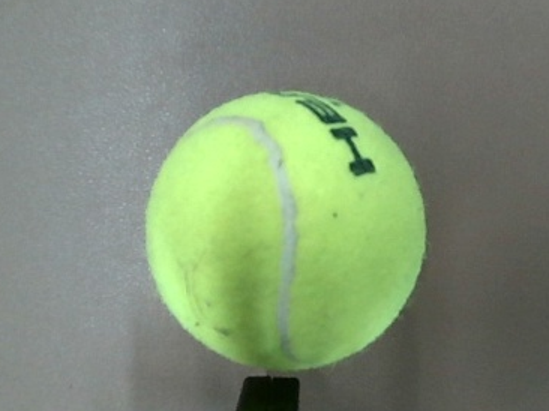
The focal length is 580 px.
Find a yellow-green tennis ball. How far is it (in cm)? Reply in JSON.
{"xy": [287, 222], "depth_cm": 11.4}
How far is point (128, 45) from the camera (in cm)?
17.1
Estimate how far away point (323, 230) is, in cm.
11.4
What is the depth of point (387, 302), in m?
0.125
